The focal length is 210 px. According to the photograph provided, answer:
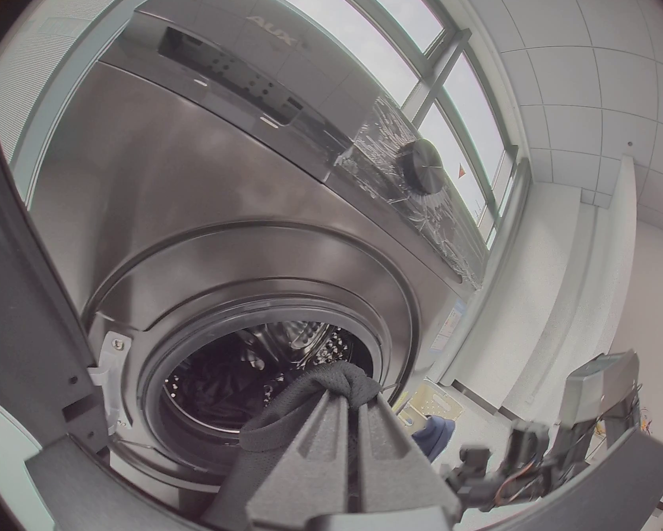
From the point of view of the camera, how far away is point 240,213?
5.58 inches

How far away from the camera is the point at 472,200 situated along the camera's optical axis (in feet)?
5.392

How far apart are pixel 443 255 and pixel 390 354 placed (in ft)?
0.543

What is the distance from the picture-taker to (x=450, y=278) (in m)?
0.288

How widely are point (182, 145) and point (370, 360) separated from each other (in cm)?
30.7

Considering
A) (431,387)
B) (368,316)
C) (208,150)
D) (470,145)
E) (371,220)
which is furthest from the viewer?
(470,145)

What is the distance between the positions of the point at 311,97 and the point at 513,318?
251.5 cm

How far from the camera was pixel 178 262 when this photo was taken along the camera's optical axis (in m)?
0.133

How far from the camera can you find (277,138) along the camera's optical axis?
13.2 centimetres

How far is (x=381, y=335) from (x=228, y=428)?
12.46 inches

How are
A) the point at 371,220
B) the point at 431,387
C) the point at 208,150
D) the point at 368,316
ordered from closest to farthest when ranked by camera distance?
the point at 208,150, the point at 371,220, the point at 368,316, the point at 431,387

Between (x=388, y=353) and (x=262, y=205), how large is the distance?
0.867ft

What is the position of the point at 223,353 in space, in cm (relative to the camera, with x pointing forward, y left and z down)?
(41.7, 24.9, 19.7)

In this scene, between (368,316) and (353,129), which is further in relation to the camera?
(368,316)

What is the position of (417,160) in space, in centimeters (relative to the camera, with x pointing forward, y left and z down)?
(17.4, -8.0, -10.1)

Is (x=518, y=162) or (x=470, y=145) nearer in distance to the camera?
(x=470, y=145)

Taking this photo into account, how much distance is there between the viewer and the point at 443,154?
4.192ft

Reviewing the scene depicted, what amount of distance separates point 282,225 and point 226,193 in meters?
0.049

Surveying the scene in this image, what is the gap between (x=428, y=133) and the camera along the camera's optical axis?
45.39 inches

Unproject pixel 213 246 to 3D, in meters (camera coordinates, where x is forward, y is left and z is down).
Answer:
(0.143, 0.088, -0.014)

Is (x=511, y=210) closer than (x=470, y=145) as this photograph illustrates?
No

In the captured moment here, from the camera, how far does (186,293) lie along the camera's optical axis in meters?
0.143

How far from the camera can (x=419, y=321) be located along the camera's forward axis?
0.285 metres
